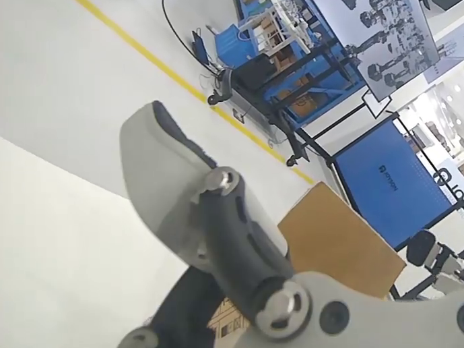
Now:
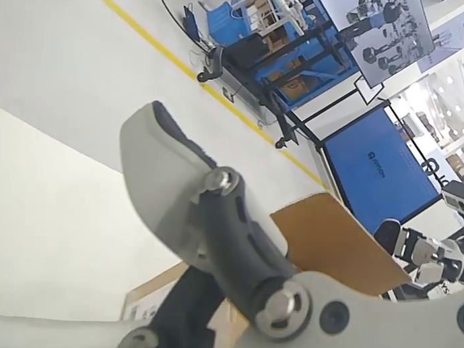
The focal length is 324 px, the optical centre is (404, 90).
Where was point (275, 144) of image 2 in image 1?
[286, 162]
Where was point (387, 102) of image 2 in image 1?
[396, 115]
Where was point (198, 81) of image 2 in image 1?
[208, 104]
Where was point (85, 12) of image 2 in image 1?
[96, 42]
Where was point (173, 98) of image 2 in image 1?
[185, 122]
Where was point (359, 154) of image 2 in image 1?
[370, 167]
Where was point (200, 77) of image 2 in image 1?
[210, 99]
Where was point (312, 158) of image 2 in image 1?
[324, 174]
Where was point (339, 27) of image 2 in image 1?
[344, 43]
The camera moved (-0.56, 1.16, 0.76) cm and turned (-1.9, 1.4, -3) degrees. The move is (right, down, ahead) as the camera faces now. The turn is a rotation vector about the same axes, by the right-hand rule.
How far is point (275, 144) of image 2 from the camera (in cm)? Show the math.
Match in image 1: (286, 162)
Lens distortion: small
Corrected for the turn = (286, 162) rotated by (1.9, -1.4, 3) degrees = (274, 145)
Disparity in x = 274 − 275 = -1 px, too small to triangulate
Depth by eye ≈ 296.3 cm
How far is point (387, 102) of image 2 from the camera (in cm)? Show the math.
Match in image 1: (396, 115)
Lens distortion: small
Corrected for the turn = (396, 115) rotated by (1.9, -1.4, 3) degrees = (387, 104)
Disparity in y = 104 − 102 = 2 px, too small to triangulate
Depth by eye ≈ 438.7 cm
